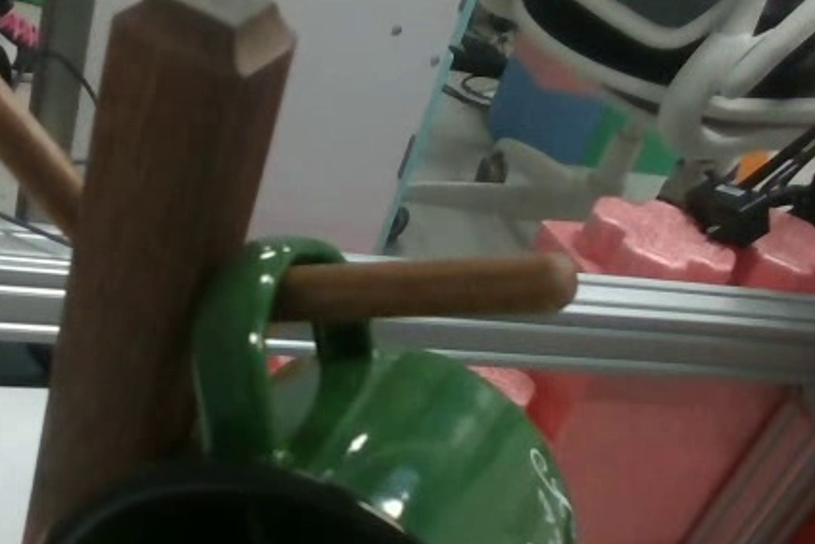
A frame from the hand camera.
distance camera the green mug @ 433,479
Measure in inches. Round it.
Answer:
7 in
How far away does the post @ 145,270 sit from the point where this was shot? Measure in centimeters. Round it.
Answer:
19 cm
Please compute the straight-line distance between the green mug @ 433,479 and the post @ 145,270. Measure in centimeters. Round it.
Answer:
6 cm
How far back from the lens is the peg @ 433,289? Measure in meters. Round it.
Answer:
0.18 m
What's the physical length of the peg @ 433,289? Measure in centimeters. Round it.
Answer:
5 cm
